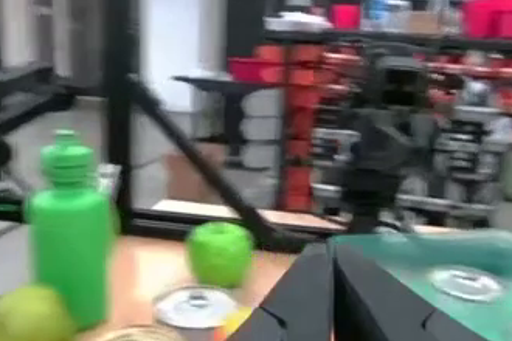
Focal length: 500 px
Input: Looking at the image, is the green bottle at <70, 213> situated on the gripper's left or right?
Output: Left for the green bottle at <70, 213>.
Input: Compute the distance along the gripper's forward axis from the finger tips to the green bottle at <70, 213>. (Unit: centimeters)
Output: The green bottle at <70, 213> is 33.1 centimeters ahead.
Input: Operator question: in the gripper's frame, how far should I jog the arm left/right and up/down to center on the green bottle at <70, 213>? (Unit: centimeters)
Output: The gripper should go 20.5 centimeters to the left and 13.9 centimeters down.
